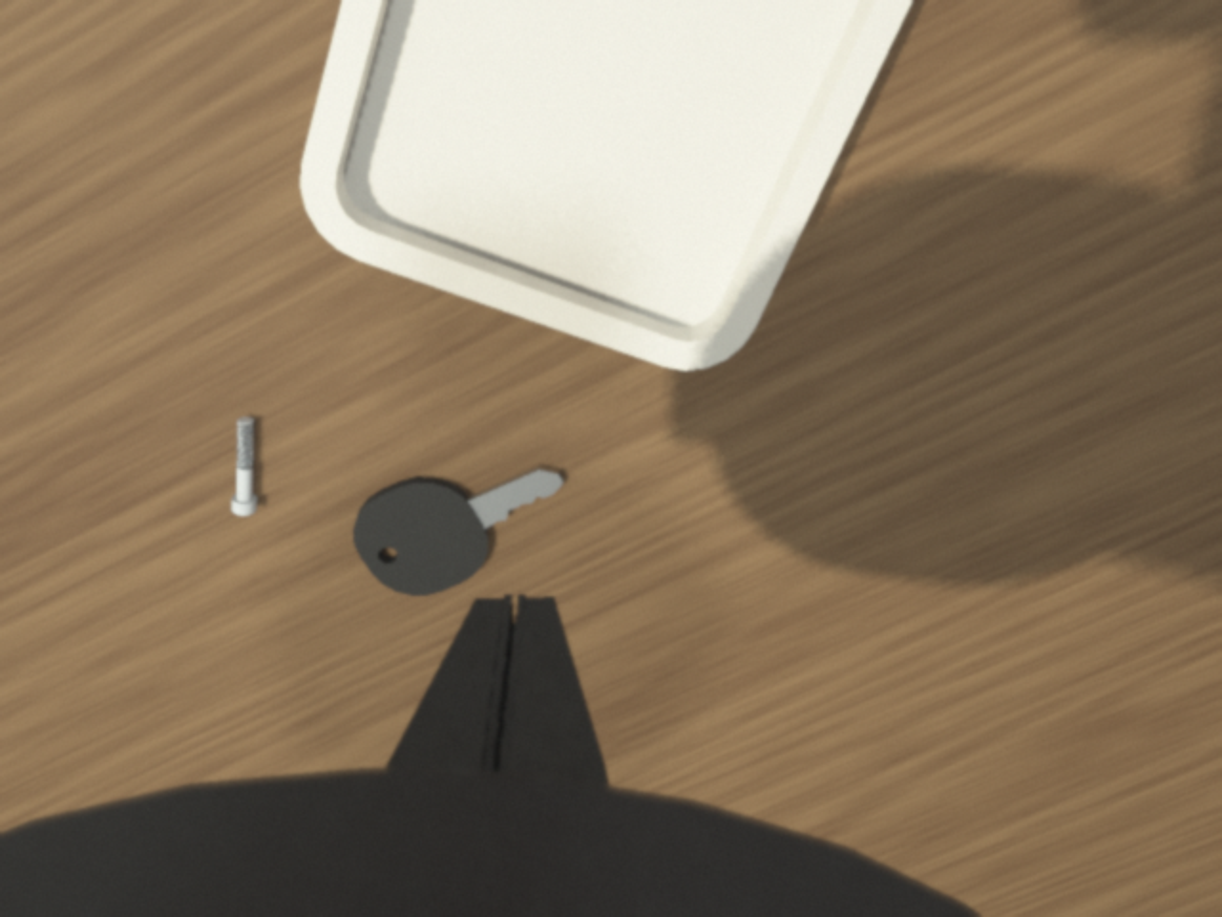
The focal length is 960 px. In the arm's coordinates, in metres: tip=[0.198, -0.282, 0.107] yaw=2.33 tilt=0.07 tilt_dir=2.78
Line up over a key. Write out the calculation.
Key: at (438, 528)
Where the gripper would land: (521, 358)
Gap right in the picture ≈ -0.019 m
Gap up in the picture ≈ -0.034 m
Picture right, in the arm's axes = (cos(yaw), sin(yaw)) = (cos(2.33), sin(2.33)) = (-0.688, 0.725)
Picture up, in the arm's axes = (-sin(yaw), cos(yaw)) = (-0.725, -0.688)
Move = gap right × picture right + gap up × picture up = -0.019 × (-0.688, 0.725) + (-0.034) × (-0.725, -0.688) = (0.038, 0.010) m
New position = tip + move = (0.198, -0.282) + (0.038, 0.010) = (0.236, -0.272) m
Length of the move = √(0.038² + 0.010²) = 0.039 m
Lined up to begin with (within 0.02 m)? 0.039 ≥ 0.02, so no
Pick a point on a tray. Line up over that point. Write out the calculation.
Tray: at (590, 153)
Where the gripper would land: (521, 358)
Gap right in the picture ≈ 0.014 m
Gap up in the picture ≈ 0.038 m
Picture right, in the arm's axes = (cos(yaw), sin(yaw)) = (cos(2.33), sin(2.33)) = (-0.688, 0.725)
Picture up, in the arm's axes = (-sin(yaw), cos(yaw)) = (-0.725, -0.688)
Move = gap right × picture right + gap up × picture up = 0.014 × (-0.688, 0.725) + 0.038 × (-0.725, -0.688) = (-0.037, -0.016) m
New position = tip + move = (0.198, -0.282) + (-0.037, -0.016) = (0.161, -0.298) m
Length of the move = √((-0.037)² + (-0.016)²) = 0.040 m
Lined up to begin with (within 0.02 m)? 0.040 ≥ 0.02, so no
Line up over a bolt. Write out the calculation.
Bolt: at (245, 469)
Where the gripper would land: (521, 358)
Gap right in the picture ≈ -0.054 m
Gap up in the picture ≈ -0.019 m
Picture right, in the arm's axes = (cos(yaw), sin(yaw)) = (cos(2.33), sin(2.33)) = (-0.688, 0.725)
Picture up, in the arm's axes = (-sin(yaw), cos(yaw)) = (-0.725, -0.688)
Move = gap right × picture right + gap up × picture up = -0.054 × (-0.688, 0.725) + (-0.019) × (-0.725, -0.688) = (0.051, -0.026) m
New position = tip + move = (0.198, -0.282) + (0.051, -0.026) = (0.249, -0.308) m
Length of the move = √(0.051² + (-0.026)²) = 0.057 m
Lined up to begin with (within 0.02 m)? 0.057 ≥ 0.02, so no
